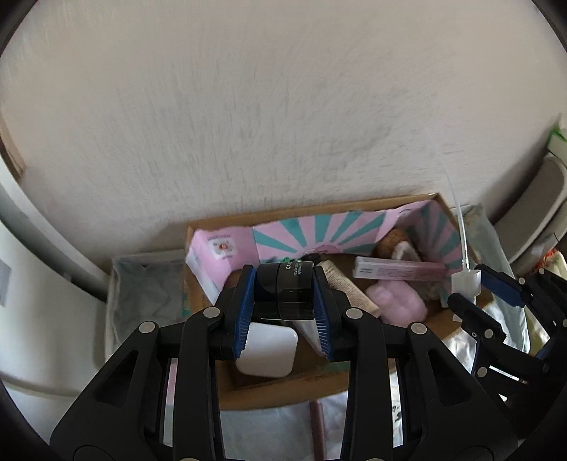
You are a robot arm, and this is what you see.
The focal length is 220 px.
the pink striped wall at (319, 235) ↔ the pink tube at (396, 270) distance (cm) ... 11.0
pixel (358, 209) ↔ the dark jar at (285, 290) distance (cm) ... 15.0
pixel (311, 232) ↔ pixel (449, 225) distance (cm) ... 18.2
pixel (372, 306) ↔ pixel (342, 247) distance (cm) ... 8.3
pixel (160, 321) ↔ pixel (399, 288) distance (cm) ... 32.6
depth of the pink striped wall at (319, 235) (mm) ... 242
